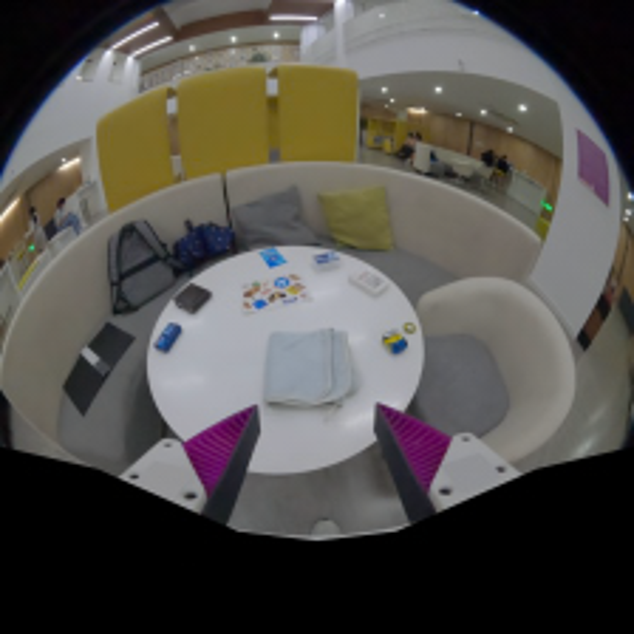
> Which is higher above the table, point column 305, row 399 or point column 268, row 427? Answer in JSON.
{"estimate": "point column 305, row 399"}
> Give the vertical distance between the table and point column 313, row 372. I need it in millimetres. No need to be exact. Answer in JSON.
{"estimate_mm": 16}
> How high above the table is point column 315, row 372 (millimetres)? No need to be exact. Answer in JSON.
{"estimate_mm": 16}
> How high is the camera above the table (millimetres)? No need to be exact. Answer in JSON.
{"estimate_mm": 521}
